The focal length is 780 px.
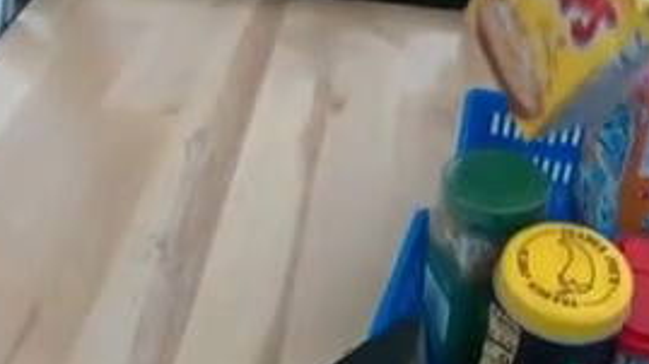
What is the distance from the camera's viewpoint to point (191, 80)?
554 mm

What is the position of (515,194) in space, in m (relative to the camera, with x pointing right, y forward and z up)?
(0.075, 0.301, -0.005)

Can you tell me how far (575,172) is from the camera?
0.44m

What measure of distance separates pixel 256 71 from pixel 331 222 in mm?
164

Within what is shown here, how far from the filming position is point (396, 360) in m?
0.09

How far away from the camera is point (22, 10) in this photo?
0.62m

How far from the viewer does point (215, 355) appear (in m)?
0.38

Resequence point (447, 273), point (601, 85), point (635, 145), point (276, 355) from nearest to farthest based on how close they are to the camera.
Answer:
point (601, 85) < point (447, 273) < point (635, 145) < point (276, 355)

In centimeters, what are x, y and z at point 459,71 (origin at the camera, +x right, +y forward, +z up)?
(10.1, 57.8, 8.2)

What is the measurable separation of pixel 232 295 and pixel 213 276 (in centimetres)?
1.7

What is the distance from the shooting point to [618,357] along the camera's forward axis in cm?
28.0

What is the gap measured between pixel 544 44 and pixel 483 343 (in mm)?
123

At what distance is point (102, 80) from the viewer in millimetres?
552

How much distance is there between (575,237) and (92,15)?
447 mm

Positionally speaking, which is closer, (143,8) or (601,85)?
(601,85)

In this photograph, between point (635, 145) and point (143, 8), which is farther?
point (143, 8)

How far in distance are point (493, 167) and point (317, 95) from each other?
24.9 cm

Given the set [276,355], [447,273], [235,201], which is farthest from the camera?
[235,201]

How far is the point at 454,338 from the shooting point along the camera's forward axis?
0.33m

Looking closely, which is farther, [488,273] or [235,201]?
[235,201]

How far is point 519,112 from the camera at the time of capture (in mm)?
337

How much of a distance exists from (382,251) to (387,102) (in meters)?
0.14

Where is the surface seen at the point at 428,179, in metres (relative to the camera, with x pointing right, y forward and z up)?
(0.065, 0.480, 0.001)
